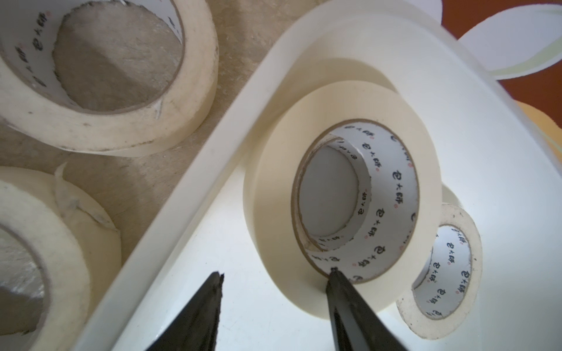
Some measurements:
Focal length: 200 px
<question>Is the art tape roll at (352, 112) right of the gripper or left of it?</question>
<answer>For the art tape roll at (352, 112), it's right.</answer>
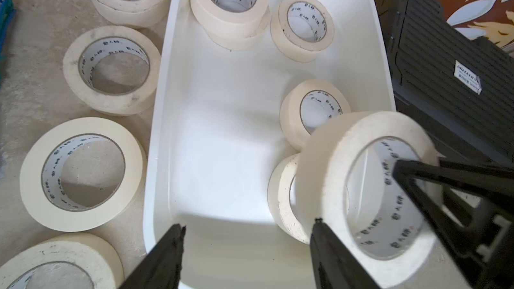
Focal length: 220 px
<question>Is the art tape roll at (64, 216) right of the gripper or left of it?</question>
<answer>For the art tape roll at (64, 216), it's left.</answer>
